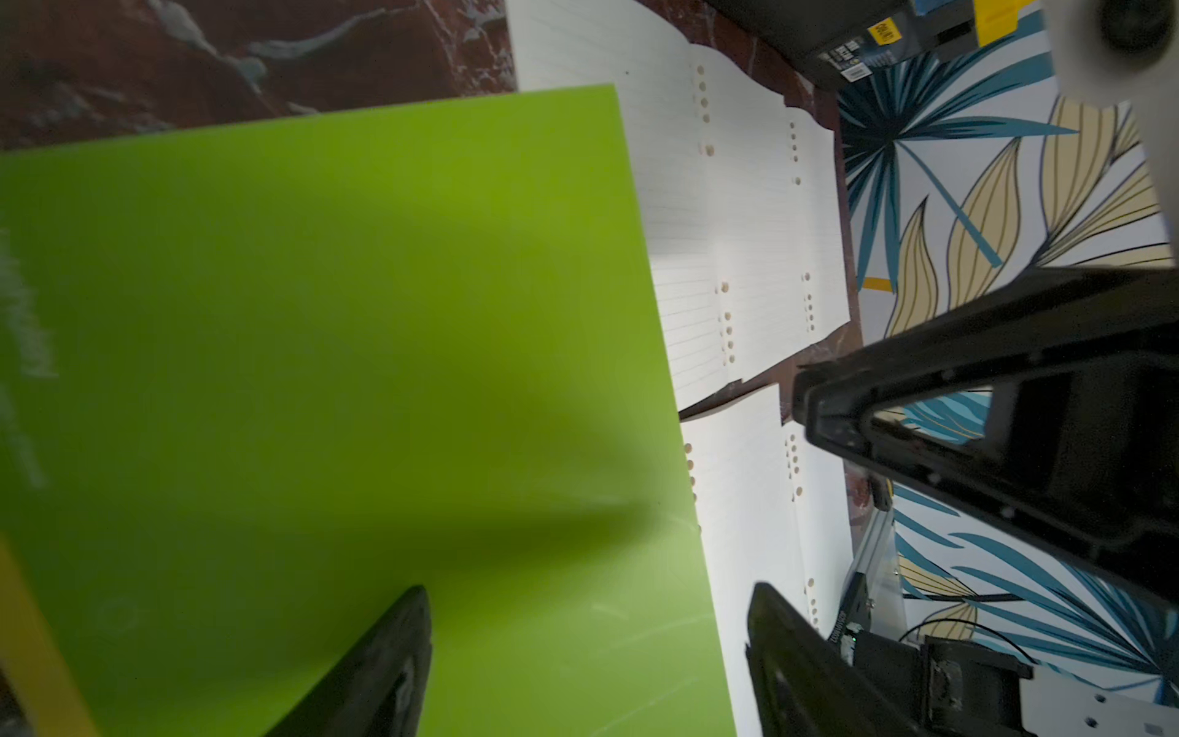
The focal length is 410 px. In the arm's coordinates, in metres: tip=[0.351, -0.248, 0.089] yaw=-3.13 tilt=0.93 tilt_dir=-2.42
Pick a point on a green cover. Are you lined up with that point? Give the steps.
Green cover: pixel (338, 382)
Going straight down, the gripper lands at: (444, 533)
Offset right in the image ≈ -0.043 m
Offset up in the image ≈ 0.048 m
Image right, in the arm's axes = (cos(yaw), sin(yaw)) = (cos(-3.13), sin(-3.13)) = (-1.000, -0.012)
Image up, in the arm's axes = (-sin(yaw), cos(yaw)) = (0.012, -1.000)
Move = offset right × image right + offset up × image up = -0.043 × (-1.000, -0.012) + 0.048 × (0.012, -1.000) = (0.044, -0.047) m
Goal = tip + move = (0.351, -0.248) + (0.044, -0.047) = (0.395, -0.295) m
Distance to move = √(0.044² + (-0.047)²) = 0.064 m
Lined up (within 0.02 m)? 0.064 ≥ 0.02, so no
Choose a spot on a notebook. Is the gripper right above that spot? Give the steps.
Notebook: pixel (731, 155)
Going straight down, the gripper lands at: (444, 533)
Offset right in the image ≈ 0.207 m
Offset up in the image ≈ 0.211 m
Image right, in the arm's axes = (cos(yaw), sin(yaw)) = (cos(-3.13), sin(-3.13)) = (-1.000, -0.012)
Image up, in the arm's axes = (-sin(yaw), cos(yaw)) = (0.012, -1.000)
Move = offset right × image right + offset up × image up = 0.207 × (-1.000, -0.012) + 0.211 × (0.012, -1.000) = (-0.204, -0.213) m
Goal = tip + move = (0.351, -0.248) + (-0.204, -0.213) = (0.147, -0.461) m
Distance to move = √((-0.204)² + (-0.213)²) = 0.295 m
Lined up (within 0.02 m)? 0.295 ≥ 0.02, so no
